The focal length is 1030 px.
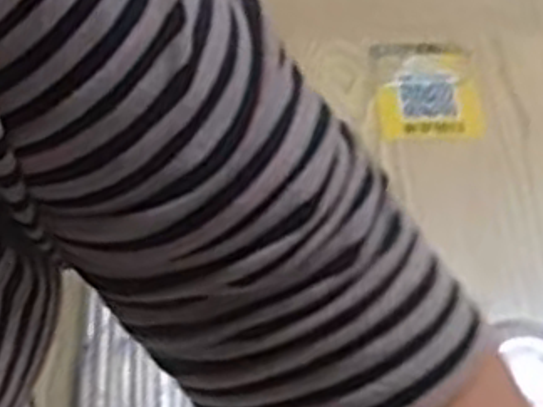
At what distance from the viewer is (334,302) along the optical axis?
1.027 feet

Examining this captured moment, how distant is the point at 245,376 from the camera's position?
1.076 ft

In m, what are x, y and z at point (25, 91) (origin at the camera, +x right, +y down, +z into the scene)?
(-0.059, -0.027, 0.247)

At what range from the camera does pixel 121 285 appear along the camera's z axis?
319 mm

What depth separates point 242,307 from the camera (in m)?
0.320

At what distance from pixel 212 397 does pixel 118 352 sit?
25.4 cm

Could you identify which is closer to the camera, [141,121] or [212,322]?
[141,121]

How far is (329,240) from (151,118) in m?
0.072

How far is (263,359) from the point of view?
324 millimetres

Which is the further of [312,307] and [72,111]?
[312,307]

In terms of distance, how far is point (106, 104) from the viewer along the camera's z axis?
258 millimetres

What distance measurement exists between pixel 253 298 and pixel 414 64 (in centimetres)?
49.2

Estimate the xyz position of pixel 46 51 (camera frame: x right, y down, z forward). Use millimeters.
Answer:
(-53, -36, 242)

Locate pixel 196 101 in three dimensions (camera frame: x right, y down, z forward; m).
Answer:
(-0.019, -0.026, 0.267)

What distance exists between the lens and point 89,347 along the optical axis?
23.26 inches

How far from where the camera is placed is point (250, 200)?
288 millimetres

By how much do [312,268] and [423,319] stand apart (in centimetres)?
3.9

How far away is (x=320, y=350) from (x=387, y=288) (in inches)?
1.10

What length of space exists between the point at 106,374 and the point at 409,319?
0.302 meters

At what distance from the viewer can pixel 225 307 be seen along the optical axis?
12.65 inches
